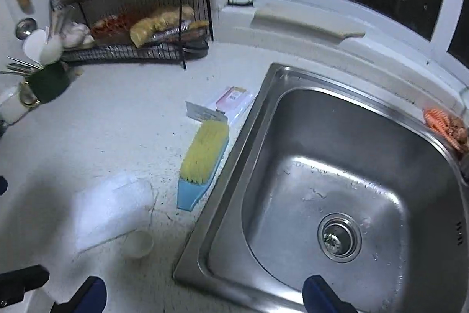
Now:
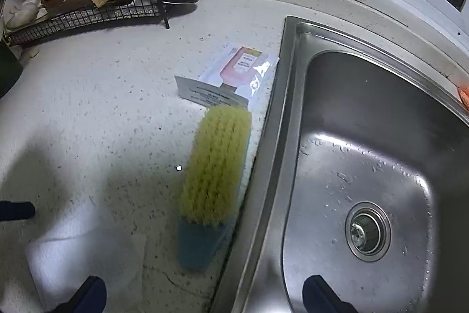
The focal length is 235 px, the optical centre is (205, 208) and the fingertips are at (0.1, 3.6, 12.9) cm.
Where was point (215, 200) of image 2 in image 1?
[200, 167]
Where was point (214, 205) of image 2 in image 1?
[200, 170]
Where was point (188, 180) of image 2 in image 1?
[186, 158]
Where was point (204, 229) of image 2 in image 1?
[193, 185]
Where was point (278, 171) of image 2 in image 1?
[245, 162]
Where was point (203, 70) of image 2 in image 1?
[204, 100]
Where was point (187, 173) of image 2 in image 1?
[186, 154]
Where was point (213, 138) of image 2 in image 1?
[203, 138]
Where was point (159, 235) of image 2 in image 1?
[165, 191]
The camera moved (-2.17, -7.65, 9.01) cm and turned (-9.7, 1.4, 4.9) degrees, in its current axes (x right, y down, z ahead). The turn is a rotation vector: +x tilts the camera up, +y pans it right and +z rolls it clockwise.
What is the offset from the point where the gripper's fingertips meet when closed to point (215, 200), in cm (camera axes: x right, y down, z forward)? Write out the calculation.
In image 1: (200, 167)
Lens distortion: small
Corrected for the turn = (200, 167) rotated by (9.7, -1.4, -4.9) degrees = (188, 125)
Disparity in y = 125 − 200 = -75 px
Pixels from centre = 125 − 208 = -83 px
Depth = (focal length × move down − pixels from centre × move ahead) ÷ disparity = (235 × (-7.65) − (-83) × 9.01) ÷ (-75) = (-1797.75 − (-747.83)) ÷ (-75) = -1049.92 ÷ (-75) = 14.0 cm
Right of the camera = (x − centre x) × depth ÷ focal length = (215 − 205) × 14.0 ÷ 235 = 0.6 cm
Down from the camera = (y − centre y) × depth ÷ focal length = (200 − 208) × 14.0 ÷ 235 = -0.5 cm
From the fingertips = (right, down, depth) − fingertips = (0.6, -0.5, 14.0) − (0.1, 3.6, 12.9) = (0.5, -4.1, 1.1) cm
Would closing now pinch that exact spot? no
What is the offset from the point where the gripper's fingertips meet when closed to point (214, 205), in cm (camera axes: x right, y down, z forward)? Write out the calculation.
In image 1: (200, 170)
Lens distortion: small
Corrected for the turn = (200, 170) rotated by (9.7, -1.4, -4.9) degrees = (189, 128)
Disparity in y = 128 − 205 = -77 px
Pixels from centre = 128 − 208 = -80 px
Depth = (focal length × move down − pixels from centre × move ahead) ÷ disparity = (235 × (-7.65) − (-80) × 9.01) ÷ (-77) = (-1797.75 − (-720.8)) ÷ (-77) = -1076.95 ÷ (-77) = 14.0 cm
Right of the camera = (x − centre x) × depth ÷ focal length = (214 − 205) × 14.0 ÷ 235 = 0.5 cm
Down from the camera = (y − centre y) × depth ÷ focal length = (205 − 208) × 14.0 ÷ 235 = -0.2 cm
From the fingertips = (right, down, depth) − fingertips = (0.5, -0.2, 14.0) − (0.1, 3.6, 12.9) = (0.4, -3.8, 1.1) cm
Would closing now pinch that exact spot? no
